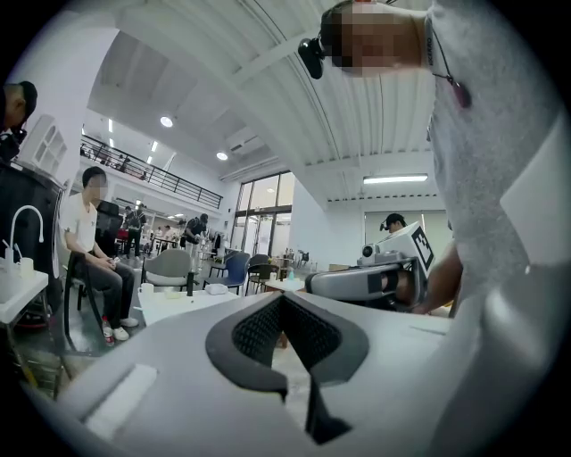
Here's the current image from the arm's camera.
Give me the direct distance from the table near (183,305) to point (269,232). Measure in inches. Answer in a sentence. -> Going straight from the table near (183,305) to point (269,232) covers 181.8 in.
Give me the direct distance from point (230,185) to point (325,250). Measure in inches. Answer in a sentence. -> Going straight from point (230,185) to point (325,250) covers 227.3 in.
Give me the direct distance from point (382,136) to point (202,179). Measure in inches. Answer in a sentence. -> Going straight from point (382,136) to point (202,179) covers 272.5 in.
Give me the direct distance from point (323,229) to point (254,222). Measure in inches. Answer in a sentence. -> Going straight from point (323,229) to point (254,222) covers 120.2 in.
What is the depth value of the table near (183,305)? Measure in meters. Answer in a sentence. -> The depth of the table near (183,305) is 0.634 m.
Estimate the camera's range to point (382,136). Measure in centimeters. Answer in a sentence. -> In this image, the depth of point (382,136) is roughly 139.8 cm.
